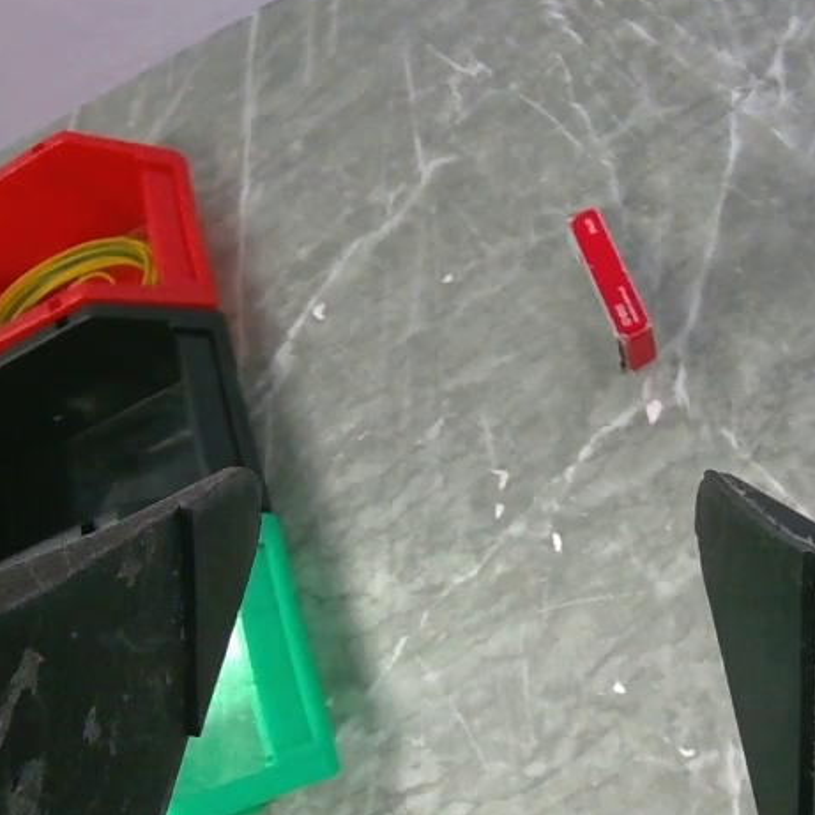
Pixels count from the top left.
Would the gripper's fingertips pass the adjoining red bin at <92, 186> on a forward move of 200 millimetres?
[A] Yes [B] No
=> B
Does the straight-line distance between the gripper's fingertips and the adjoining green bin at <234, 755> exceed 600 millimetres?
[A] No [B] Yes
=> A
keeping the gripper still, which horizontal direction in the frame should the adjoining red bin at <92, 186> go to line up with it?
[A] left [B] right
=> B
